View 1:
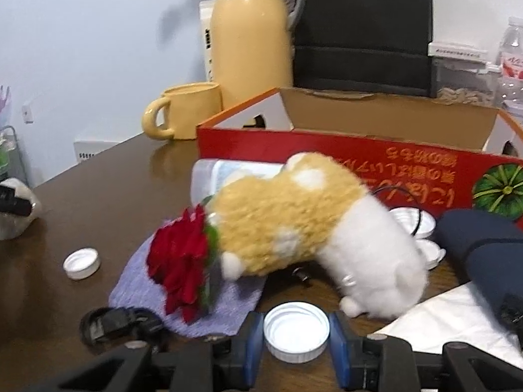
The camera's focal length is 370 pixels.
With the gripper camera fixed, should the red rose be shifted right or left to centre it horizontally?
right

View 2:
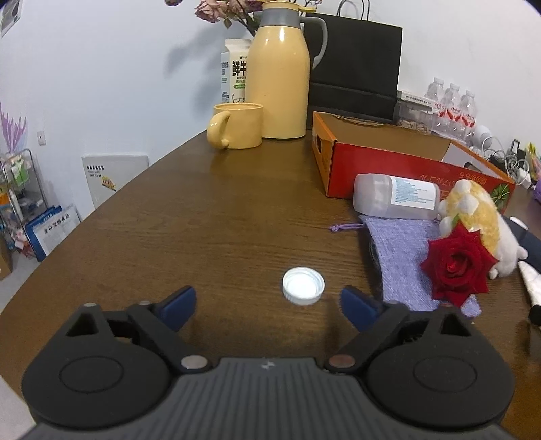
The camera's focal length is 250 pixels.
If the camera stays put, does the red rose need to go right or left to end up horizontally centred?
left

